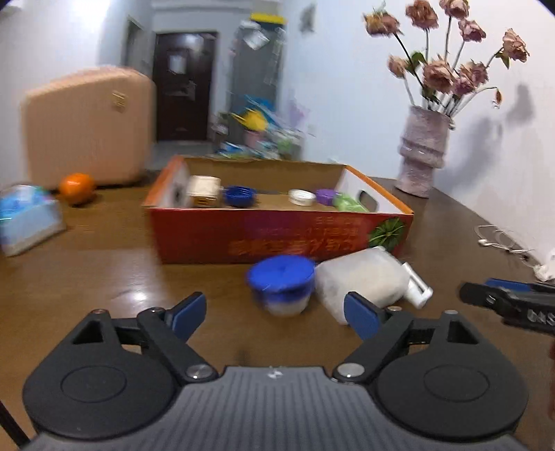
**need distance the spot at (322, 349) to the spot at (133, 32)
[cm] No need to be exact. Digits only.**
426

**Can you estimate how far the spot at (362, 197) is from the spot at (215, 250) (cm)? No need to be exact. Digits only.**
28

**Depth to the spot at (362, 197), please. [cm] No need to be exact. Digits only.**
44

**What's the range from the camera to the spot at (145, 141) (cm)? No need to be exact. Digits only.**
46

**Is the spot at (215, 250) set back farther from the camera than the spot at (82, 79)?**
no

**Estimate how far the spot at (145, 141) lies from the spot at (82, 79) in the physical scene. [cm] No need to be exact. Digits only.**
20

